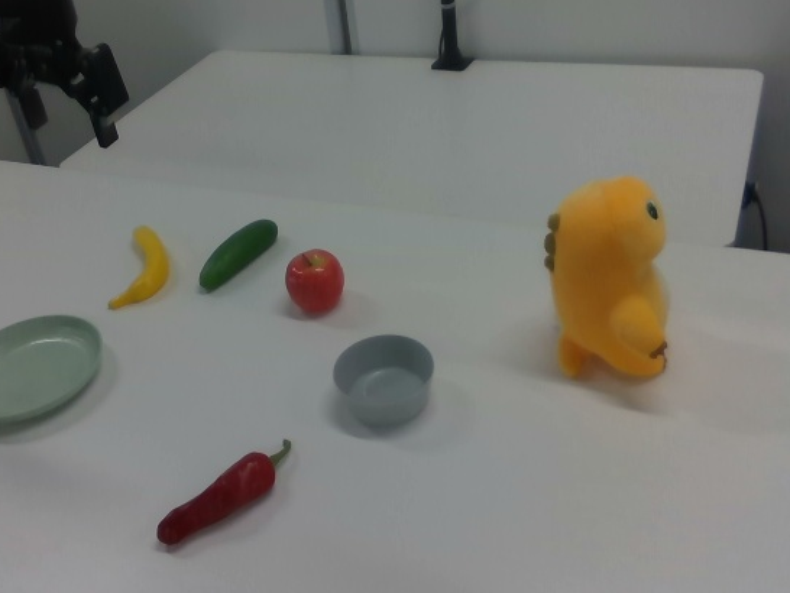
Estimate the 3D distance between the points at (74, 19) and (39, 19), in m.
0.040
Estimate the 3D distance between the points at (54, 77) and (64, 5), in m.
0.069
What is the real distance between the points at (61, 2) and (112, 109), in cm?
10.2
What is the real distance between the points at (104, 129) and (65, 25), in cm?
10.4
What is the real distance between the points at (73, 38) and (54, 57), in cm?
2.5
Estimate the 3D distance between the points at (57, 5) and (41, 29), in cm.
2.6
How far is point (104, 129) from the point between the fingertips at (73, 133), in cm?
5.8
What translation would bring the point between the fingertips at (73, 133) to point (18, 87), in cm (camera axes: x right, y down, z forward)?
-4.7, -4.2, -2.4
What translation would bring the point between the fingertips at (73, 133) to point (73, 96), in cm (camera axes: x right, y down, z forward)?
1.9, -2.7, -6.5
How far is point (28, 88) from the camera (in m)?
0.872
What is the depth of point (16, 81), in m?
0.842
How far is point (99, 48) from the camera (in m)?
0.790
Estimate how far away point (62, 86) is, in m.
0.812
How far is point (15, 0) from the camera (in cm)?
74.9
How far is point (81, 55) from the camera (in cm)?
79.2
